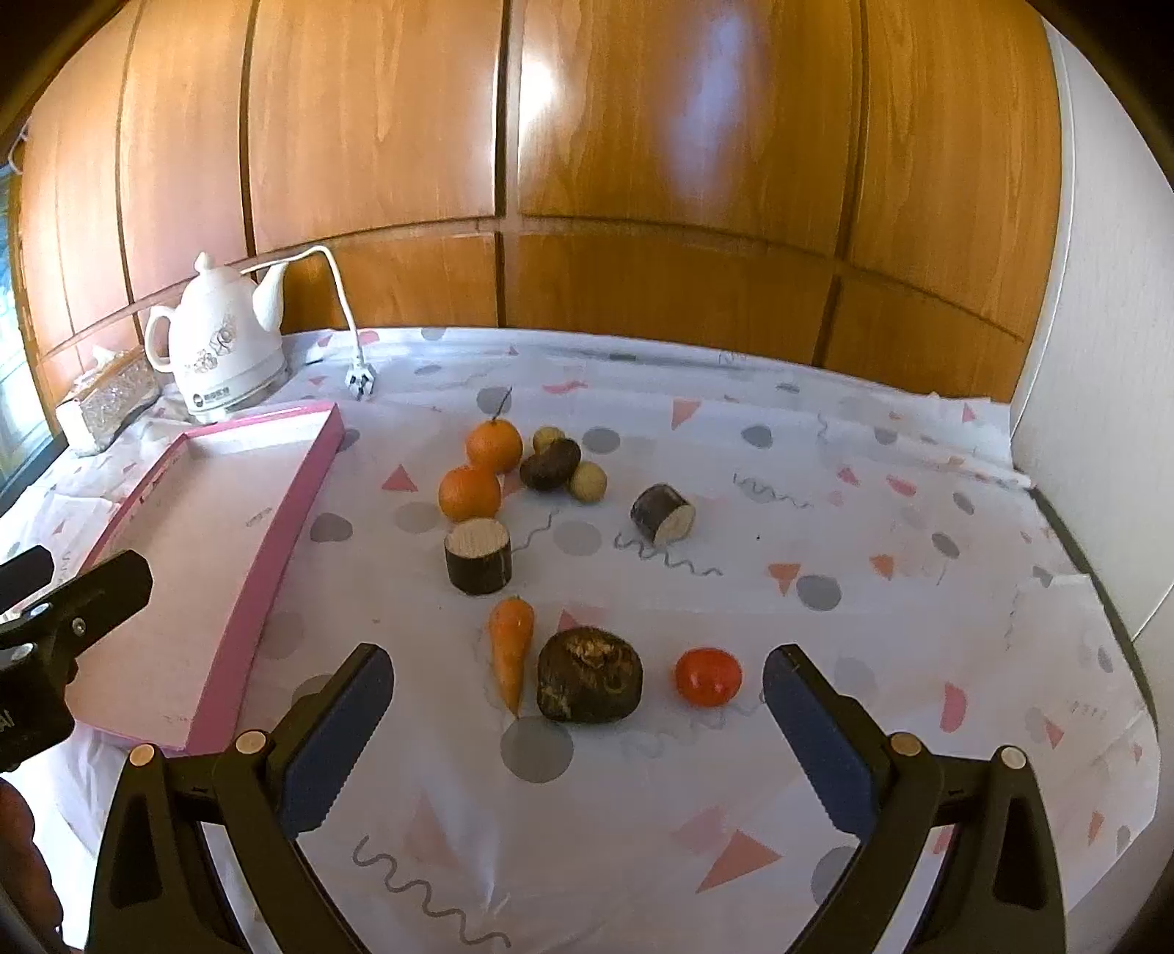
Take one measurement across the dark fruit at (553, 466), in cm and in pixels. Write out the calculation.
Real span ~ 4.3 cm
Edges: (525, 485), (580, 450)
Span in the image = sqrt((580 - 525)**2 + (485 - 450)**2) = 65 px
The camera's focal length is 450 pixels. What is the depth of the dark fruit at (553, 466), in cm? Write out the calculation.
Depth = focal length * real span / span in the image = 450 * 4.3 / 65 = 29.8 cm
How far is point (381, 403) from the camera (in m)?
0.37
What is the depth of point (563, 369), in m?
0.45
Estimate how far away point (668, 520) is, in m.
0.26
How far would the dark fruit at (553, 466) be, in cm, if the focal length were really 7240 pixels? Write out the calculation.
Depth = focal length * real span / span in the image = 7240 * 4.3 / 65 = 479.0 cm
